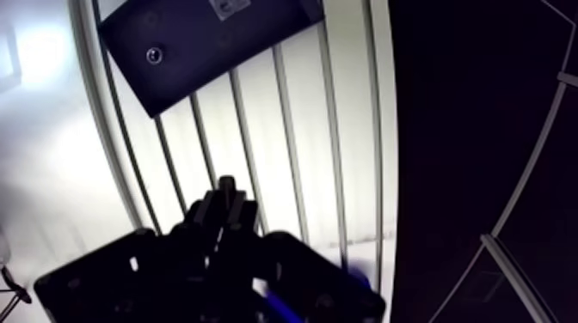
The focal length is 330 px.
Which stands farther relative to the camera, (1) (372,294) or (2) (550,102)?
(2) (550,102)

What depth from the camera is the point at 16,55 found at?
308 mm

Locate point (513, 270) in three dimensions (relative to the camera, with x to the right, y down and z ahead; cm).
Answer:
(114.6, 50.2, 130.8)

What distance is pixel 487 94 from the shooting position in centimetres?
127.7

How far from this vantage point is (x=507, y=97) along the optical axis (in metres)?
1.278

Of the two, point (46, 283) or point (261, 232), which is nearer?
point (46, 283)

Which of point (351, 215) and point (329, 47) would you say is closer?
point (329, 47)

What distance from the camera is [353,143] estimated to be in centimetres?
37.0

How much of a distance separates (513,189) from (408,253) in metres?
0.693

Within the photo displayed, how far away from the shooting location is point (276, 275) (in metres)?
0.124

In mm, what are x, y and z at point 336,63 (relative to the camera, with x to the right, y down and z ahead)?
(54, -112, 333)

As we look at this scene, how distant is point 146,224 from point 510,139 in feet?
5.372

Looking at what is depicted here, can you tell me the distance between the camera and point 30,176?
0.384 metres

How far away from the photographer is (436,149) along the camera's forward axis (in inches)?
54.88

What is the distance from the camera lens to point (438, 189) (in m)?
1.484

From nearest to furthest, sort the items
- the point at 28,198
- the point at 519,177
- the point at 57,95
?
1. the point at 57,95
2. the point at 28,198
3. the point at 519,177

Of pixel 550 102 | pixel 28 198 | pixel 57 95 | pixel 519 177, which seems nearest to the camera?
pixel 57 95

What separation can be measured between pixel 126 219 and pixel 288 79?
11.14 inches

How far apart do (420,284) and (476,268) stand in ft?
1.217

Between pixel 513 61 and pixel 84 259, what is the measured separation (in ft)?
5.482

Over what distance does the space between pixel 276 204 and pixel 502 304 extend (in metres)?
2.328

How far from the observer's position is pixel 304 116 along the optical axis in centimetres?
35.9

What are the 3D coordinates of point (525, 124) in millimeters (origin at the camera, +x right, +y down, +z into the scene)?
(1215, -230, 1331)
